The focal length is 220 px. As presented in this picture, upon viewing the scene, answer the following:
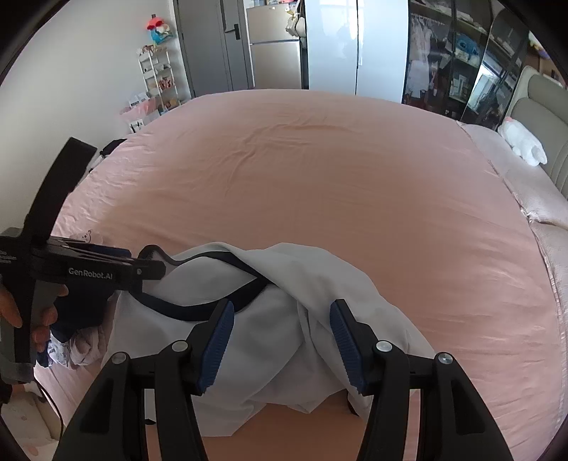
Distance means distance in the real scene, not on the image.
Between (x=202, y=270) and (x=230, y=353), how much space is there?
0.07m

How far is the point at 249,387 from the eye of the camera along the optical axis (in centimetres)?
12.1

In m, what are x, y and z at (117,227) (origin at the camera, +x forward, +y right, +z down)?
(0.348, -0.338, -0.040)

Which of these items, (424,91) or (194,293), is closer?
(194,293)

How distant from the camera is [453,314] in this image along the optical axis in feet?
0.69

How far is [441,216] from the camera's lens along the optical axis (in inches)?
12.50

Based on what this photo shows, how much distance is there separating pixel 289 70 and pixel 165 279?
1.92 metres

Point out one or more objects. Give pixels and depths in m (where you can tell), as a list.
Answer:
- white plush toy [522,142]
- collar [199,309]: 0.148 m
- fridge [273,64]: 1.353 m
- garment [320,270]

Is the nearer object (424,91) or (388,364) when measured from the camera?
(388,364)

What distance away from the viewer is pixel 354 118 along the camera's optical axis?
1.935 feet

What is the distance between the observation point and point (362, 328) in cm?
8.8

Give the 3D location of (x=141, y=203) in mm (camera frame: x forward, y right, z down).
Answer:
(386, -302, -93)

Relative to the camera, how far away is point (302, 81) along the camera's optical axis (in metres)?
1.42

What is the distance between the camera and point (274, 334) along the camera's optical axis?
126 mm

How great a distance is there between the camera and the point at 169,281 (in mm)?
162

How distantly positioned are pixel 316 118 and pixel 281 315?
25.32 inches

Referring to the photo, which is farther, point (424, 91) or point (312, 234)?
point (424, 91)

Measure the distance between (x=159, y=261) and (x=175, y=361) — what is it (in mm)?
130
